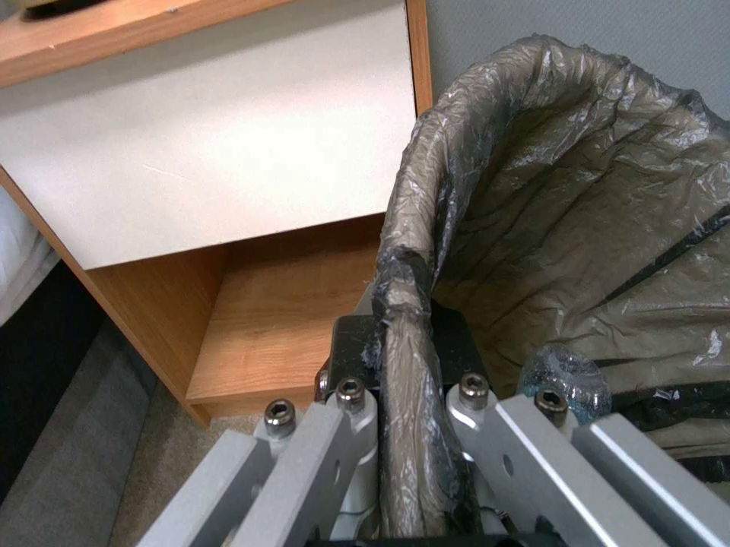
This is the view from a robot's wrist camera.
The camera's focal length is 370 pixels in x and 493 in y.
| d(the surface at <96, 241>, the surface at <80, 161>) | 2.9in |
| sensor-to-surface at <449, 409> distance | 4.0in |
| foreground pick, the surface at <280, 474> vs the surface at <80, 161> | the surface at <280, 474> |
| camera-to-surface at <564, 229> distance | 7.8in |
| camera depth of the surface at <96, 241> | 14.8in |
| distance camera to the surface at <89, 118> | 12.0in |
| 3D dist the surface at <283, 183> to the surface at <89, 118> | 6.4in |
